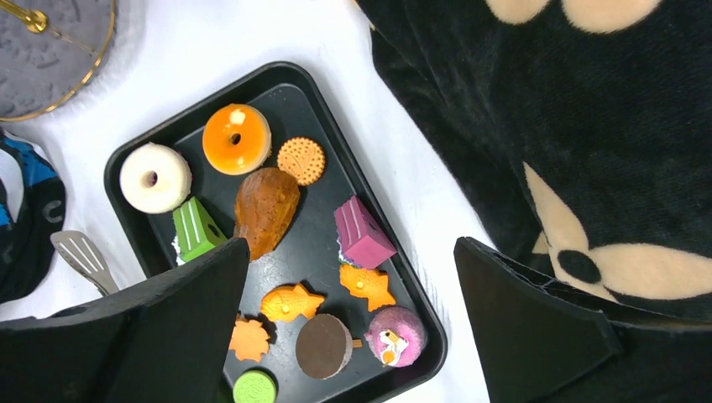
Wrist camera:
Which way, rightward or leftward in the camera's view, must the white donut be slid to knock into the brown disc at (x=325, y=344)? rightward
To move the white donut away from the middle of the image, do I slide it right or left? left
